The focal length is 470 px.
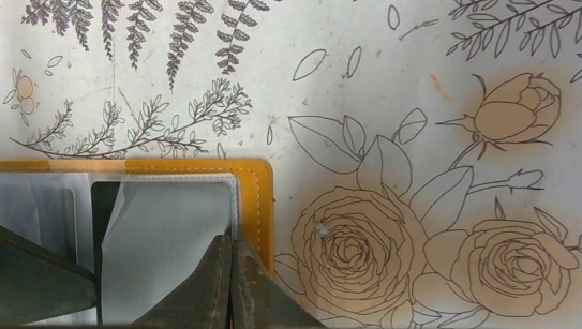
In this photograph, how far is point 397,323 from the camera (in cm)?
13.7

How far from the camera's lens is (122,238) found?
6.56 inches

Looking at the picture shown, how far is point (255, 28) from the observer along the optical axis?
14.6 cm

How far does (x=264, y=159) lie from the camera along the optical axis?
5.85 inches

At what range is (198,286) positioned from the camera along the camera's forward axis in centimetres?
9.7

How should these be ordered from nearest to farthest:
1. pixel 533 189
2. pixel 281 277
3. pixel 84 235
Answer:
pixel 533 189 < pixel 281 277 < pixel 84 235

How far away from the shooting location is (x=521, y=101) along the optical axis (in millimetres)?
121

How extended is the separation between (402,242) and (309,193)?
0.03 metres

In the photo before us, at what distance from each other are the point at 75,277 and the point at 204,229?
0.176 feet

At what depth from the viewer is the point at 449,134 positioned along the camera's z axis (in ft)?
0.42

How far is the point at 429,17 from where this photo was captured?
0.419ft

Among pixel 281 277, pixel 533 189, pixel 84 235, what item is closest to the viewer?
pixel 533 189

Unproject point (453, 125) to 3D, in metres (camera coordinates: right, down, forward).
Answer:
(0.042, -0.010, 0.127)

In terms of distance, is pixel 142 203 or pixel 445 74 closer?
pixel 445 74

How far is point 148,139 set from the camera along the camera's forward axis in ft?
0.54

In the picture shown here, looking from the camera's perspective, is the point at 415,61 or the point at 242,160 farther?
the point at 242,160

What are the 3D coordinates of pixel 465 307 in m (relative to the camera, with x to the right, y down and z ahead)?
(0.047, 0.039, 0.129)

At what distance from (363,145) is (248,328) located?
0.244 feet

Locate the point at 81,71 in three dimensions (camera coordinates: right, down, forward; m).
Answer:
(-0.082, -0.037, 0.175)

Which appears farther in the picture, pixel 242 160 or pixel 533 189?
pixel 242 160
